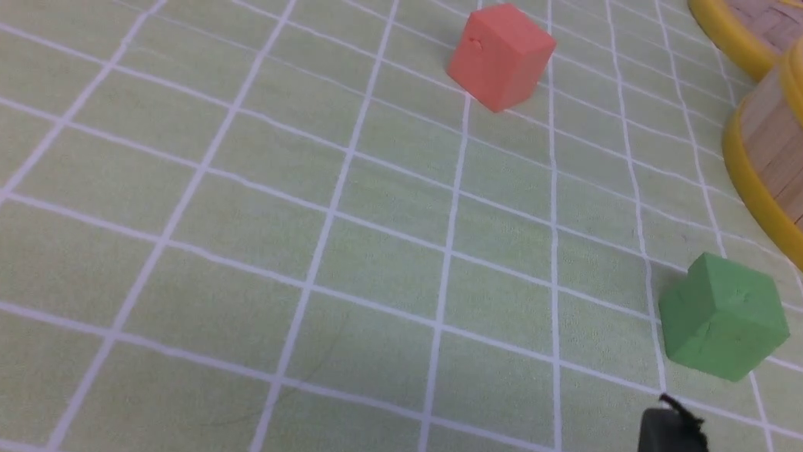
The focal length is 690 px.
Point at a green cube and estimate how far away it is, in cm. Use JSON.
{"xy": [721, 317], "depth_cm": 27.4}
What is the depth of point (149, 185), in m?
0.243
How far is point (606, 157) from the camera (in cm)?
38.0
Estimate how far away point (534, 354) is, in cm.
26.5
